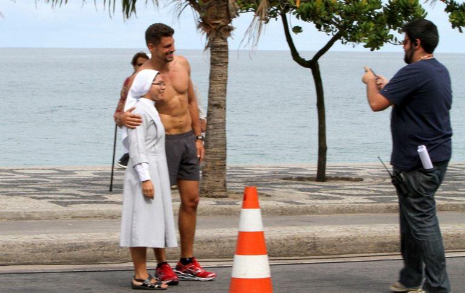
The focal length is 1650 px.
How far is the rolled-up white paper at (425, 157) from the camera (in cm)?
1136.7
